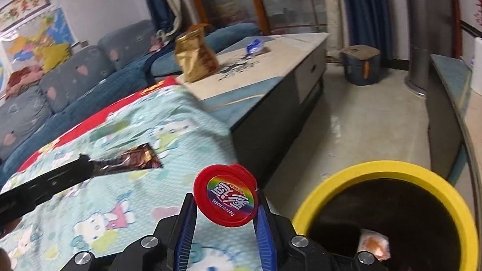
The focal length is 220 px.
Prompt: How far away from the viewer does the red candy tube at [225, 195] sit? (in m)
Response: Its depth is about 0.110m.

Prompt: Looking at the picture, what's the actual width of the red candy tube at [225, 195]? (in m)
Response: Roughly 0.032m.

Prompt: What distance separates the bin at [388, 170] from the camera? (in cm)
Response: Around 26.3cm.

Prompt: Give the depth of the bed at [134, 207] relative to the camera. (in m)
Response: Around 0.278m.

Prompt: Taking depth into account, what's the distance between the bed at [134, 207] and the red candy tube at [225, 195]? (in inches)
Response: ~8.4in

